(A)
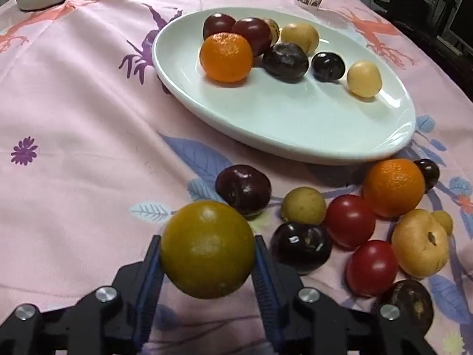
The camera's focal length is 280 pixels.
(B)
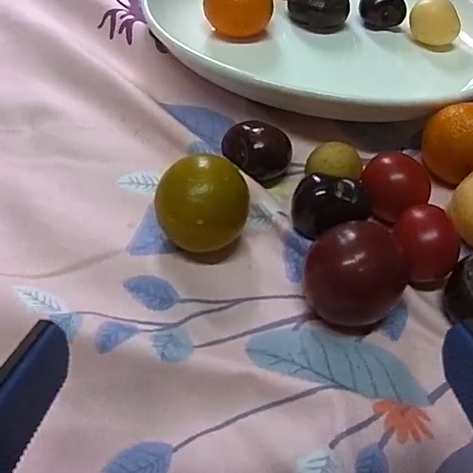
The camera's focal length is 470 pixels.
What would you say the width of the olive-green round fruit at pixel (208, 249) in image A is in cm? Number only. 3.6
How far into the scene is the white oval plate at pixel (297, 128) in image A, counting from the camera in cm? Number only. 21.0
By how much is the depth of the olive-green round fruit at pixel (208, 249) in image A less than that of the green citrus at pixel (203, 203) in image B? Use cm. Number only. 8.0
